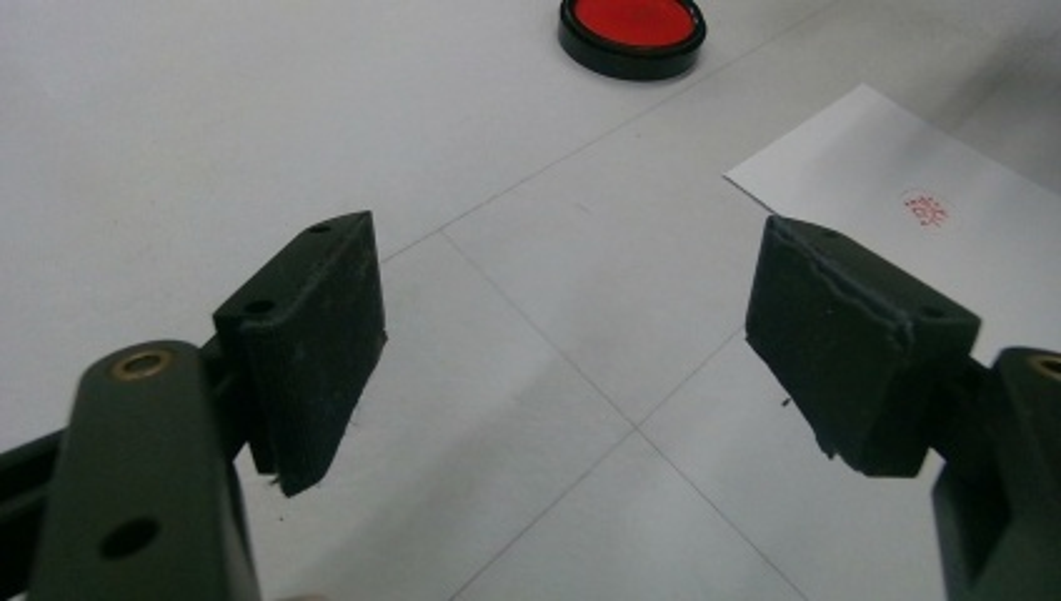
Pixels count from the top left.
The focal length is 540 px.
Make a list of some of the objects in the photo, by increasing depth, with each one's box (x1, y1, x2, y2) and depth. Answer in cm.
- white paper sheet: [726, 85, 1061, 363]; 20.2 cm
- red ink pad: [558, 0, 706, 80]; 23.6 cm

